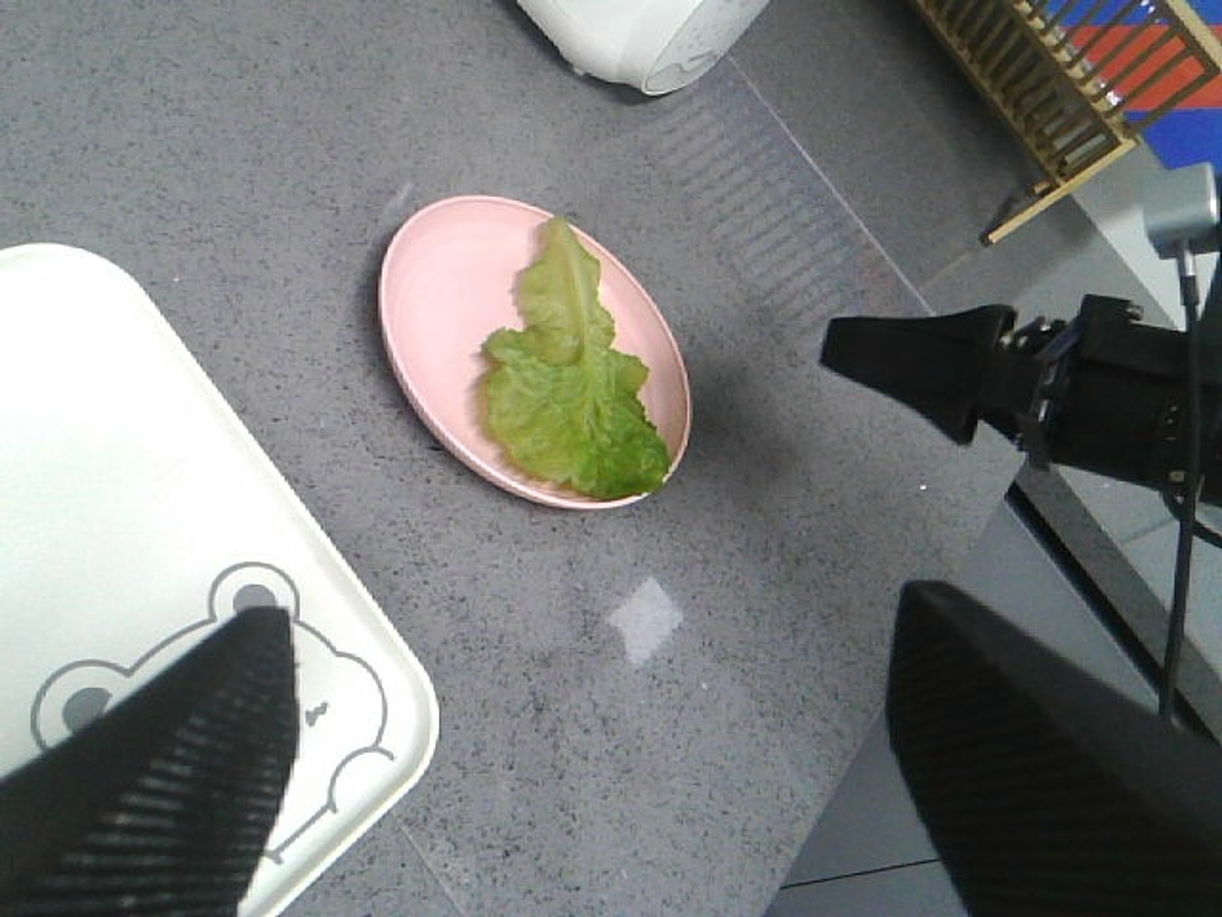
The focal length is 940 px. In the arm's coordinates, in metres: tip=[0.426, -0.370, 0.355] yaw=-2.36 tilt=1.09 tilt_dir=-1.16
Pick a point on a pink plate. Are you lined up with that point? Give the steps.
Pink plate: pixel (455, 258)
Where the gripper would land if lowered straight down: (80, 904)
Gap right in the image ≈ 0.101 m
Gap up in the image ≈ 0.331 m
Image right, in the arm's axes = (cos(yaw), sin(yaw)) = (cos(-2.36), sin(-2.36)) = (-0.710, -0.704)
Image up, in the arm's axes = (-sin(yaw), cos(yaw)) = (0.704, -0.710)
Move = gap right * image right + gap up * image up = 0.101 * (-0.710, -0.704) + 0.331 * (0.704, -0.710) = (0.161, -0.306) m
New position = tip + move = (0.426, -0.370) + (0.161, -0.306) = (0.587, -0.676) m
Length of the move = sqrt(0.161^2 + (-0.306)^2) = 0.346 m
Lined up (within 0.02 m)? 0.346 >= 0.02, so no
